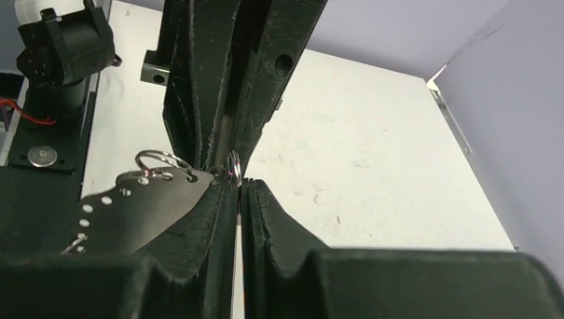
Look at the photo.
<question>Judging by depth only, is the surface at (119,36) nearer to the viewer than the surface at (549,269)?</question>
<answer>Yes.</answer>
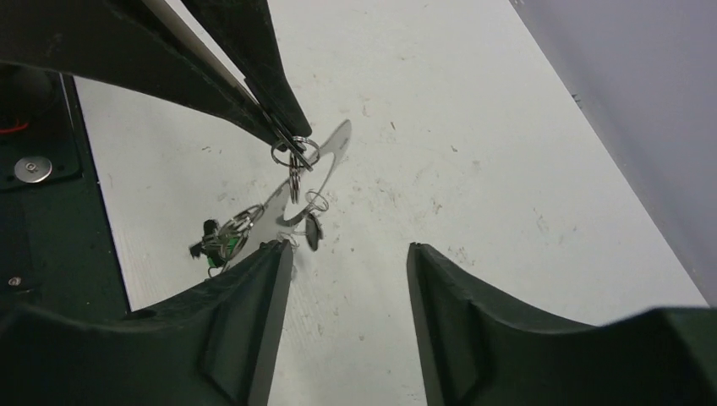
<question>Judging by depth only, is the surface at (362,283) nearer to the viewer than the surface at (451,386)?</question>
<answer>No.</answer>
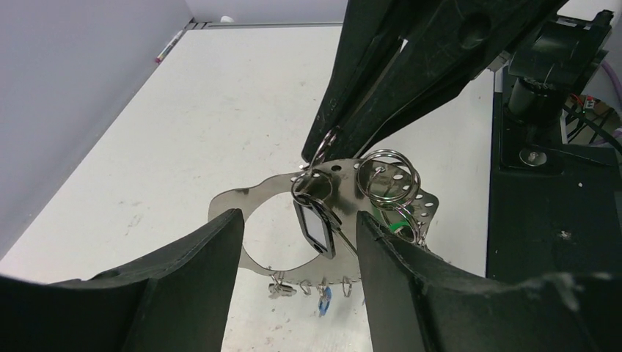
<question>Judging by depth only, is the surface at (306,331) nearer to the viewer than the surface at (28,146)?</question>
<answer>Yes.</answer>
